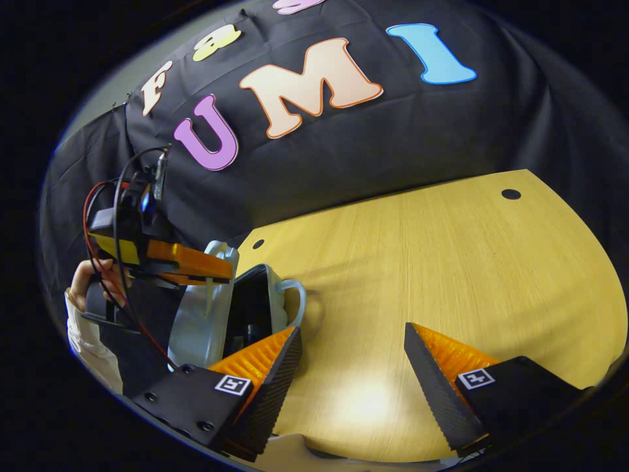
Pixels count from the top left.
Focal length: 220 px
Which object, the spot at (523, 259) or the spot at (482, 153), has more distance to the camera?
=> the spot at (482, 153)
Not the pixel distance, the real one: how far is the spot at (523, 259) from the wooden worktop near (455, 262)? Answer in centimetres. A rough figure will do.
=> 15 centimetres
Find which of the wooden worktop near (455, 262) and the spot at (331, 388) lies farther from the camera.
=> the wooden worktop near (455, 262)
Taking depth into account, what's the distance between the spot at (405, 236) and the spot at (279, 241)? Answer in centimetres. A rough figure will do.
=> 44 centimetres
